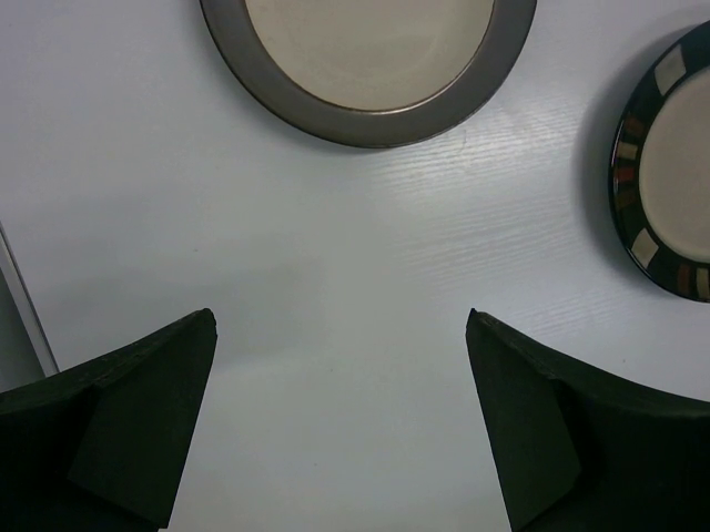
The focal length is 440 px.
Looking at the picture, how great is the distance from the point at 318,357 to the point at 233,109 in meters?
0.199

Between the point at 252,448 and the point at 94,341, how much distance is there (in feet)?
0.492

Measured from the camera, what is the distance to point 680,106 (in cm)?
33.6

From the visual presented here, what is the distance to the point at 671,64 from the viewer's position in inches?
12.50

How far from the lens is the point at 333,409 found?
1.188ft

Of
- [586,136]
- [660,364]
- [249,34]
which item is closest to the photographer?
[249,34]

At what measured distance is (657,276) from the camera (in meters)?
0.347

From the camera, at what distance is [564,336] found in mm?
374

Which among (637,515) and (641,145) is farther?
(641,145)

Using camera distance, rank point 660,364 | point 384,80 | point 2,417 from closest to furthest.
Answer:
point 2,417 → point 384,80 → point 660,364

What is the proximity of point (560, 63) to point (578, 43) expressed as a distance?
20 millimetres

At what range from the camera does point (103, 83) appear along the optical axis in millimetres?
298

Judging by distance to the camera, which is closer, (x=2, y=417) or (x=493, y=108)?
(x=2, y=417)

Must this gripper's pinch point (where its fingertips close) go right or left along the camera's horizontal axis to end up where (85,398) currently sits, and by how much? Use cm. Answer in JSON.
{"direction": "left", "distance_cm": 4.4}

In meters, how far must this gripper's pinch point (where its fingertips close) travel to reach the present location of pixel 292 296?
0.196

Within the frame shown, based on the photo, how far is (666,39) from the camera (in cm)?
33.4

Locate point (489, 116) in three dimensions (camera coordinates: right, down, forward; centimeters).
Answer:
(10.0, -11.4, 33.1)

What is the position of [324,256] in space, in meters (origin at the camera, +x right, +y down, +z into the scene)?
(-0.027, -0.008, 0.337)

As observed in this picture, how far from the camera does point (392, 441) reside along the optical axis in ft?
1.226

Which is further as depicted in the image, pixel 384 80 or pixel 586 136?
pixel 586 136

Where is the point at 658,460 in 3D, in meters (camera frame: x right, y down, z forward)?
(0.039, 0.025, 0.056)

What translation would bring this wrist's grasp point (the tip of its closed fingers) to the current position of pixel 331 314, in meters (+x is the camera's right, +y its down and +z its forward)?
(-0.016, 0.019, 0.197)

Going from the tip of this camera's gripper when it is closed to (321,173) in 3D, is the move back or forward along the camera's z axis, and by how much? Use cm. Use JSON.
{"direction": "forward", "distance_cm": 17.6}

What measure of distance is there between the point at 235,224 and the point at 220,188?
28mm

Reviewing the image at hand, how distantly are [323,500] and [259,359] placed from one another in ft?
0.471

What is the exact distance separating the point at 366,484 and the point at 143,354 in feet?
1.084

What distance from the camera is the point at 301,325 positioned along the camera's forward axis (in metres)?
0.345
